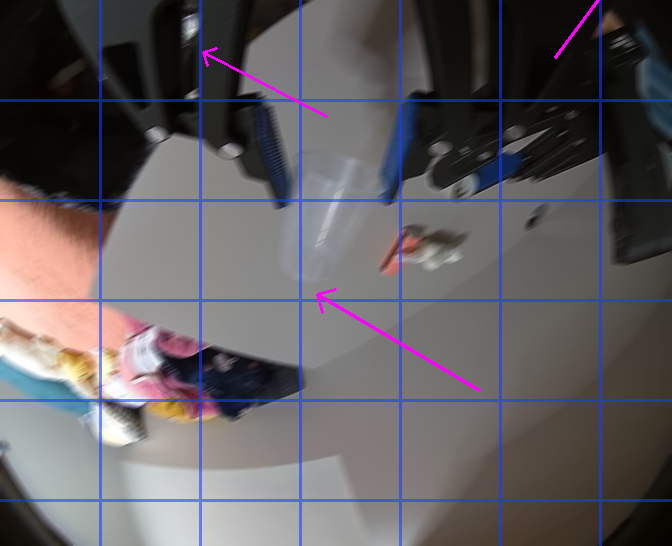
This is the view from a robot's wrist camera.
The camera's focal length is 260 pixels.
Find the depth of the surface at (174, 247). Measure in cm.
22.8
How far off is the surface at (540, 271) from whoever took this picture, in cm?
37.7
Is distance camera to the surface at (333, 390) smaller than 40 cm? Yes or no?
No.
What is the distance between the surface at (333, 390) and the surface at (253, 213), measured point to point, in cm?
44.6
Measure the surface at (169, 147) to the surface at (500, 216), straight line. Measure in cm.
43.9
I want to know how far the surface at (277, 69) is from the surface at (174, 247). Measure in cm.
19.3
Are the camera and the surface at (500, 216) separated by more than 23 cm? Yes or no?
Yes.
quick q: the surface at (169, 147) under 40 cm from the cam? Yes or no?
Yes.
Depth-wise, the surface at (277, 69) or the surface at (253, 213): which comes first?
surface at (277, 69)
